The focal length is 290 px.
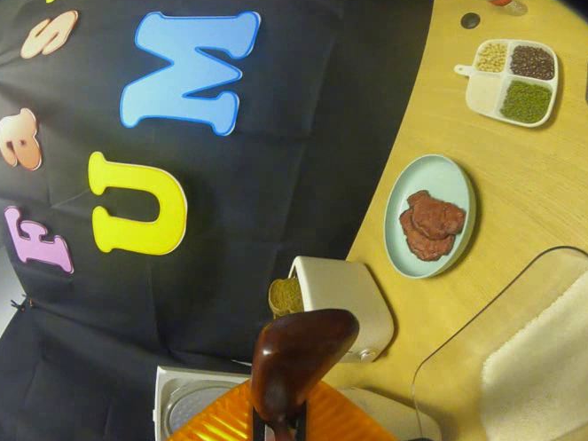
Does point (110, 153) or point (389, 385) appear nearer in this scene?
point (389, 385)

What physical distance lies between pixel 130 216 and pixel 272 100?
0.53 meters

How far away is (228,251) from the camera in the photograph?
30.57 inches

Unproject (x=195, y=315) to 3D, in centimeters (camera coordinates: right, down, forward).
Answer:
(-34.0, 36.7, 88.9)

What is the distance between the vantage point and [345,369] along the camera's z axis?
23.01 inches

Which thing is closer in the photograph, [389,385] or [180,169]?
[389,385]

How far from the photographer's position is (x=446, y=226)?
0.36 meters

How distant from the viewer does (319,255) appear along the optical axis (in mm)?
784

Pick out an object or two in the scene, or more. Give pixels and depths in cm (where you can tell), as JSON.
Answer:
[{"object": "clear rice container", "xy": [548, 374]}, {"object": "wooden spoon", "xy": [295, 365], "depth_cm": 7.8}]

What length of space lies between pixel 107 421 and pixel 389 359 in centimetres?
100.5

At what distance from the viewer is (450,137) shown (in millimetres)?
410

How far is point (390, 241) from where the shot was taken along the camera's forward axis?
495mm

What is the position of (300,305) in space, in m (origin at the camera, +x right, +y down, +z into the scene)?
(0.012, 0.164, 0.464)

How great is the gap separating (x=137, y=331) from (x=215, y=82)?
41.68 inches

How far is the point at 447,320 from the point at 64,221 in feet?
3.52

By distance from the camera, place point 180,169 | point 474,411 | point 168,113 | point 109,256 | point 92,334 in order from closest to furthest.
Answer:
point 474,411 < point 168,113 < point 180,169 < point 109,256 < point 92,334

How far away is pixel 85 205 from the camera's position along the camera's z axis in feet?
2.28

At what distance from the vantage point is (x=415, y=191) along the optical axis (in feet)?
1.53
